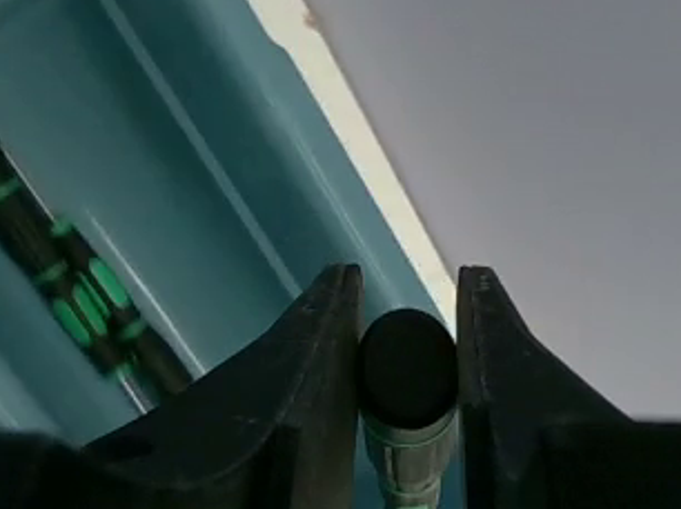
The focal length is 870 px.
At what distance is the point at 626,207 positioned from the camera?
1.232 feet

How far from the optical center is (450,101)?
40.7 centimetres

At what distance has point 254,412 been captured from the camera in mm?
88

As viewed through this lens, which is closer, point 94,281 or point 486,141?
point 94,281

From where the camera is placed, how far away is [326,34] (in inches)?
16.54

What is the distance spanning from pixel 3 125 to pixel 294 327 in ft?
0.737

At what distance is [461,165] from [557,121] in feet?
0.217

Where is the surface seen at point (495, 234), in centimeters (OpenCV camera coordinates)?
(7.9, -1.0, 43.9)

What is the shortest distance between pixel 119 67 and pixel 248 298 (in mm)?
99

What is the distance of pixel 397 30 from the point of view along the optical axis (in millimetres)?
403

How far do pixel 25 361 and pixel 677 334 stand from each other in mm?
279

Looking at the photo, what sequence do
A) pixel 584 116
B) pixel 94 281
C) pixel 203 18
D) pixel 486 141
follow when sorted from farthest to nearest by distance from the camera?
pixel 486 141 > pixel 584 116 > pixel 94 281 > pixel 203 18

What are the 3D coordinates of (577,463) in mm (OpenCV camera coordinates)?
(9, 8, 34)

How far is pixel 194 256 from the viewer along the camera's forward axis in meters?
0.336

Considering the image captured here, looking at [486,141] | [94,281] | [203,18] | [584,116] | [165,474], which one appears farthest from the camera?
[486,141]

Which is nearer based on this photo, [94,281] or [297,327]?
[297,327]

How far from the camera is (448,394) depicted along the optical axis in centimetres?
12.8

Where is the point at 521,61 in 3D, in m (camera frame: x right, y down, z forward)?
(0.078, -0.084, 0.366)

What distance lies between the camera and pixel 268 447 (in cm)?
7.6

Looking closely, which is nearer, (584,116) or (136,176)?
(136,176)

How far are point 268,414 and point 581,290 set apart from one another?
36.0 centimetres

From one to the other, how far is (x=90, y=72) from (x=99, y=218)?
0.052 meters

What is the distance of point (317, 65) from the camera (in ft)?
1.345
